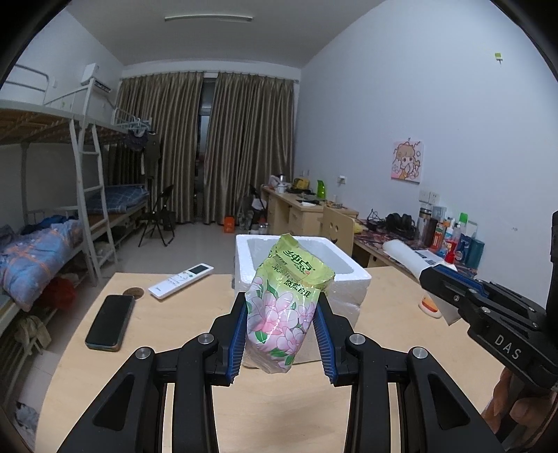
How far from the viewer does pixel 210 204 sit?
137.60 inches

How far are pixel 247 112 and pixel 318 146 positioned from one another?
148.9 cm

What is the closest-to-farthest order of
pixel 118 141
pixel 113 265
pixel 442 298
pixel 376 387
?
pixel 376 387, pixel 442 298, pixel 113 265, pixel 118 141

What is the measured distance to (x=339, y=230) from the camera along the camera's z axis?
3.646 ft

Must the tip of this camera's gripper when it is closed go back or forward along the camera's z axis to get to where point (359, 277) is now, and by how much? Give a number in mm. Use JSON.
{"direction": "forward", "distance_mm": 143}

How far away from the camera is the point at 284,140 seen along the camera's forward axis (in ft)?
11.312

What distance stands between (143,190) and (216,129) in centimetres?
156.8

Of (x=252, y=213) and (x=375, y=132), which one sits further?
(x=252, y=213)

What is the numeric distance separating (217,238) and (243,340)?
3.027 metres

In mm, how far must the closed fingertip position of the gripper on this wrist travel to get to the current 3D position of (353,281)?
167

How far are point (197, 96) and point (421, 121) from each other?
3354 millimetres

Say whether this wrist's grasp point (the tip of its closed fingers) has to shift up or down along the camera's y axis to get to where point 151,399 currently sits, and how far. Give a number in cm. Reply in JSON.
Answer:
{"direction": "down", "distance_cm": 1.8}

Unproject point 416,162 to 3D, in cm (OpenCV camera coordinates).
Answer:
(94.0, -55.1, 119.3)

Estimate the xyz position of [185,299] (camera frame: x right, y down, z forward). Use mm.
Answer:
(-210, 128, 433)

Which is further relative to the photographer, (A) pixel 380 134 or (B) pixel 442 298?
(A) pixel 380 134

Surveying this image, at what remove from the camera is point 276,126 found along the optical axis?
334.8 centimetres

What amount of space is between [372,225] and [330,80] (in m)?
2.238

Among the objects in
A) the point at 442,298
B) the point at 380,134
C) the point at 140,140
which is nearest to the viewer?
the point at 442,298

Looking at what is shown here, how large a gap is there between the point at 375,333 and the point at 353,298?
18.1 centimetres

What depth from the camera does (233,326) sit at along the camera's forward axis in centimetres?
8.9

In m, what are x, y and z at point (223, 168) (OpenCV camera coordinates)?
(-0.933, -1.225, 3.316)

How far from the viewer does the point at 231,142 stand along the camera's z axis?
10.578 ft

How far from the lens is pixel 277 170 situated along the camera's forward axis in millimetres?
3631

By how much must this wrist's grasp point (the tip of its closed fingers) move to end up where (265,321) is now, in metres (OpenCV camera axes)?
(-0.007, 0.005, -0.029)

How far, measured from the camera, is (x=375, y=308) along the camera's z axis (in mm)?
473

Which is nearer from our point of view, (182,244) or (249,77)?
(182,244)

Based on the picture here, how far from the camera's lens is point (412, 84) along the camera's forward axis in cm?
103.8
